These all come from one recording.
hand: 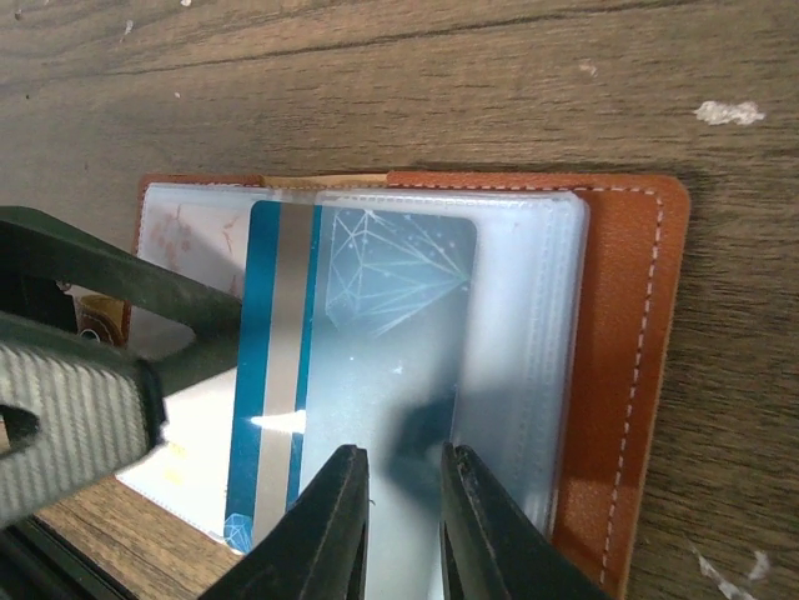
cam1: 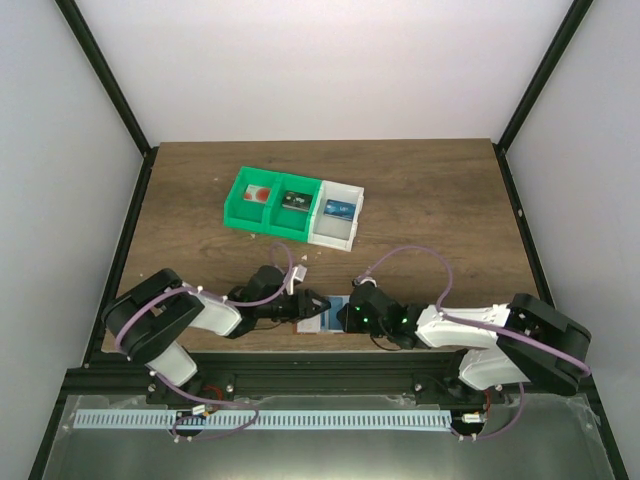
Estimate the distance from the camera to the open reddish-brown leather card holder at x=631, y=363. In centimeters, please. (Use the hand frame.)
8.0

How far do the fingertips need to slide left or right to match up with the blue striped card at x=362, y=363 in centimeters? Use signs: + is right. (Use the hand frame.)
-0.9

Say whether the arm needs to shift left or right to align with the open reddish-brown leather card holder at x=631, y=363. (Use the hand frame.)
right

